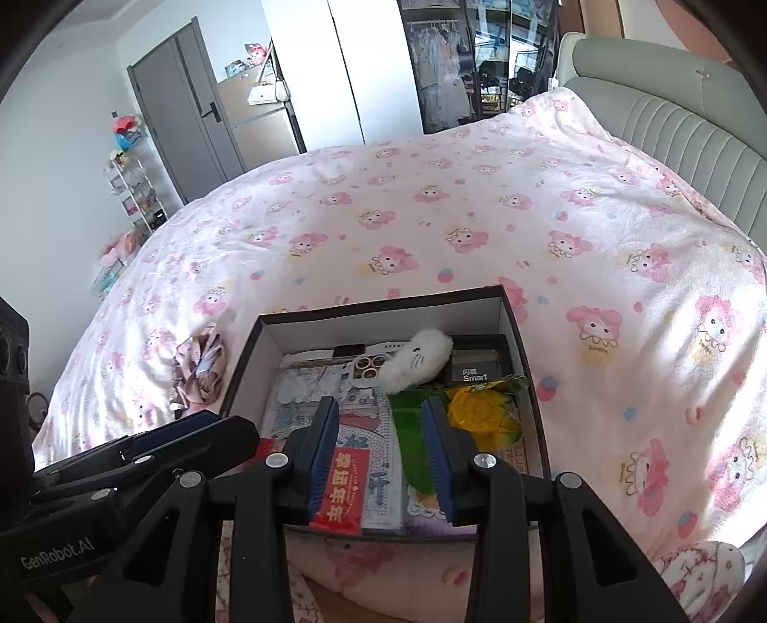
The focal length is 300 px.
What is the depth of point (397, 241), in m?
0.556
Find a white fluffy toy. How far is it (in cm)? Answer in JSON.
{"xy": [422, 358], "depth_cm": 28.3}
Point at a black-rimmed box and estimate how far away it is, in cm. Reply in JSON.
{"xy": [483, 310], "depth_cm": 32.0}
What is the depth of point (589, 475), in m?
0.221
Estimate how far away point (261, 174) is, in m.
1.011
